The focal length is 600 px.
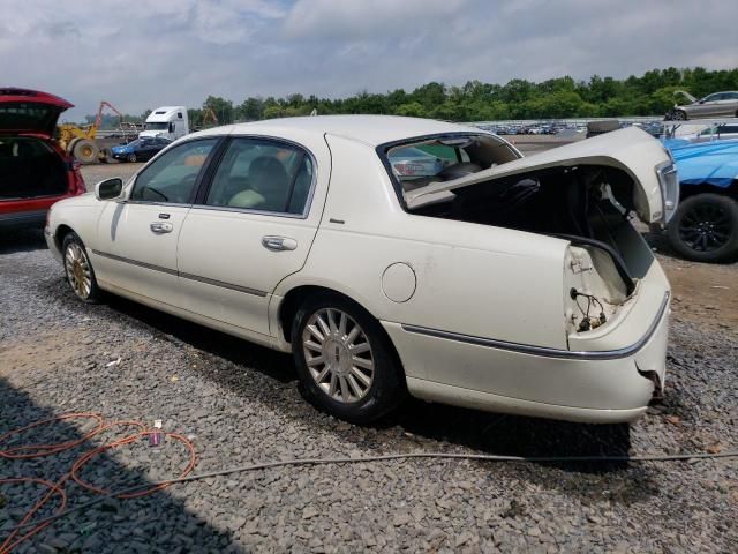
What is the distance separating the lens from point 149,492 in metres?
2.77

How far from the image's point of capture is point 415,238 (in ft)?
9.35

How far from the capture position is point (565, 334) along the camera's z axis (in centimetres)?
251

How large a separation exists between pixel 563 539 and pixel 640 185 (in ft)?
5.15

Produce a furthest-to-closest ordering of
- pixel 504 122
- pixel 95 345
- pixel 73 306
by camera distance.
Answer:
pixel 504 122
pixel 73 306
pixel 95 345

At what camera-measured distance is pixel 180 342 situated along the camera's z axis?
4547mm

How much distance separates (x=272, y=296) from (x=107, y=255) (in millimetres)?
2057

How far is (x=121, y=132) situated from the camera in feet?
144

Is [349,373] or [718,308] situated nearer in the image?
[349,373]

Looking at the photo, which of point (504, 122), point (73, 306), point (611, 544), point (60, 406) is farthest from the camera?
point (504, 122)

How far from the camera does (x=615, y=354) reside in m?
2.51

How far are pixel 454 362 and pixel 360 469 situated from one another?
27.8 inches

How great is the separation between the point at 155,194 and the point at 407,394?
2503 mm

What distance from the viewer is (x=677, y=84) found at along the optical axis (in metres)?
62.2

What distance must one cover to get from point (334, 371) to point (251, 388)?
2.50 ft

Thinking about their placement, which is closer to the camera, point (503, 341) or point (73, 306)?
point (503, 341)

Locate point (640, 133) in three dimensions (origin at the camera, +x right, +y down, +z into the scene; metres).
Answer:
(1.51, -0.80, 3.32)

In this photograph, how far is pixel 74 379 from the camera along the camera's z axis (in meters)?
3.95

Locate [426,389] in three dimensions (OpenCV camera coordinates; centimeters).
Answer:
(28, 56, 295)

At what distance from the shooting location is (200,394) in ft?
12.1

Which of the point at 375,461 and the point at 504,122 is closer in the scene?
the point at 375,461

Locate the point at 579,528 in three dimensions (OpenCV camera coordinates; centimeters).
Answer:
(87, 104, 247)

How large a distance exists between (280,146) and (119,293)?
212 centimetres
